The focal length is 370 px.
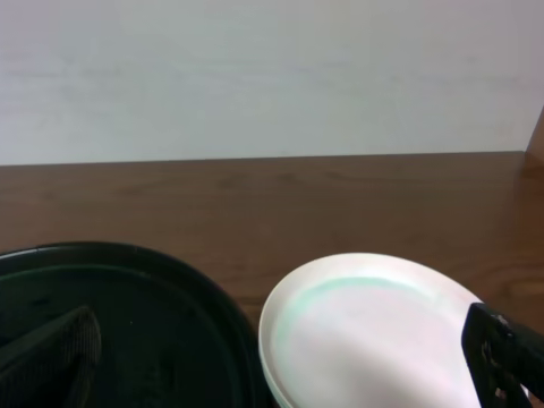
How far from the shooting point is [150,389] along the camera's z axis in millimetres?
261

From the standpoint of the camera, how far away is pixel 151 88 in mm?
548

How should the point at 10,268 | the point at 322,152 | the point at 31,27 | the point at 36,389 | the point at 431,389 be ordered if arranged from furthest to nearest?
the point at 322,152, the point at 31,27, the point at 10,268, the point at 431,389, the point at 36,389

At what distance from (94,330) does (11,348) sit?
2.6 centimetres

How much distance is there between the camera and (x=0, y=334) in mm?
301

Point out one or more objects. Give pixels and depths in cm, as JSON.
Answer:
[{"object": "plates", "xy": [370, 329], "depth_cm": 31.0}]

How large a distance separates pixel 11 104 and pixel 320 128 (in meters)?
0.469

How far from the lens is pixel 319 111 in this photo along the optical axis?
58.9 centimetres

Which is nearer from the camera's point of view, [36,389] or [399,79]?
[36,389]

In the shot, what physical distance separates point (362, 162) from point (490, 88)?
0.240 meters

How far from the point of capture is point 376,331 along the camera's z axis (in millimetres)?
308

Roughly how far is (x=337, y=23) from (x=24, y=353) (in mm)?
558

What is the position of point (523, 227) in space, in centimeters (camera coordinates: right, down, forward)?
(31.7, 2.9, 45.8)

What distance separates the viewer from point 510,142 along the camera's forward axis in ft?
2.136

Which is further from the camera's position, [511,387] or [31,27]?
[31,27]

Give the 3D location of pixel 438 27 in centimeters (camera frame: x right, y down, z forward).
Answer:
(24.8, -26.3, 54.1)

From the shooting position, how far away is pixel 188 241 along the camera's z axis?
1.372 ft

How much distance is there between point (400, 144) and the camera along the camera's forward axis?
632mm
